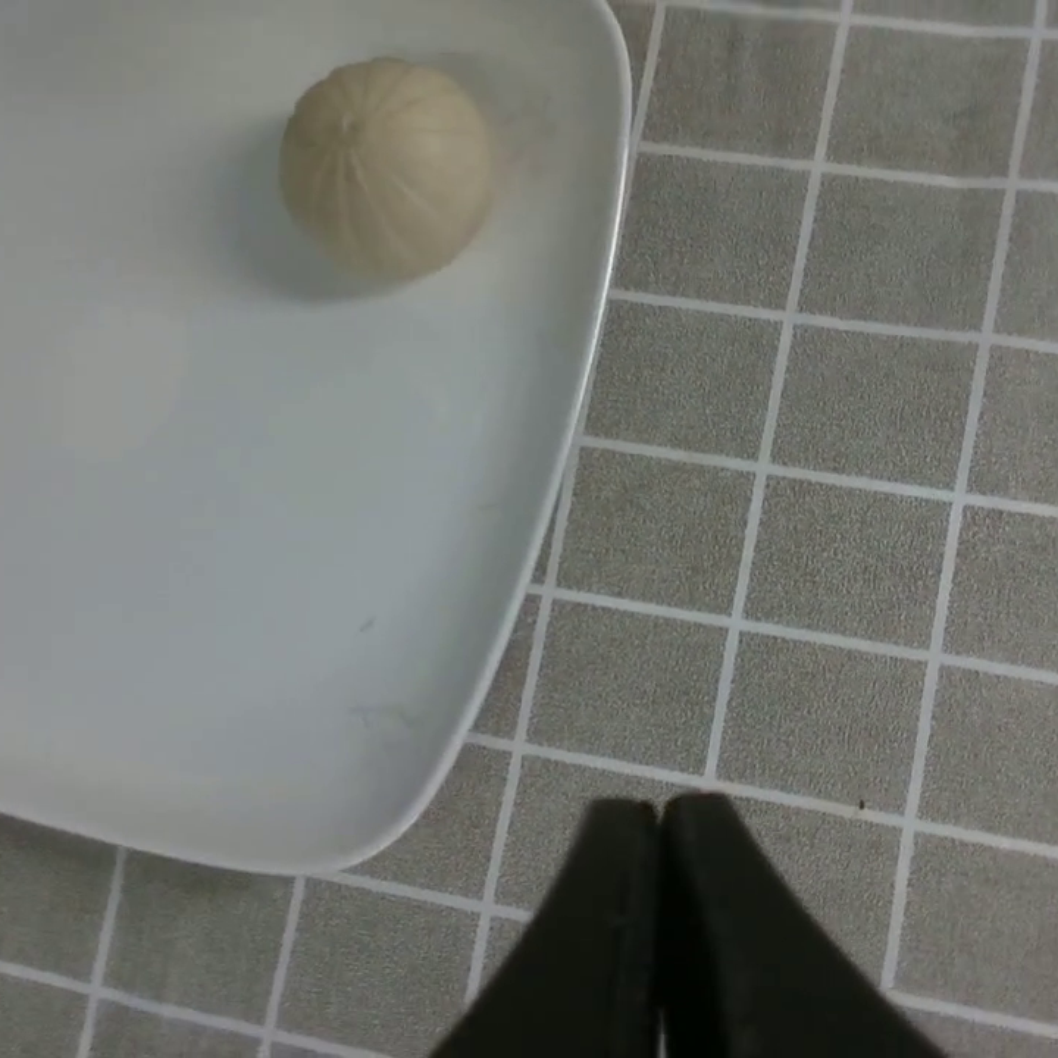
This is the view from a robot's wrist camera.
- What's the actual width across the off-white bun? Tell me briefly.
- Just about 52mm.
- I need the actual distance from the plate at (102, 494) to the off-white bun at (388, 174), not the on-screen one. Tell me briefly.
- Roughly 120mm in a straight line.
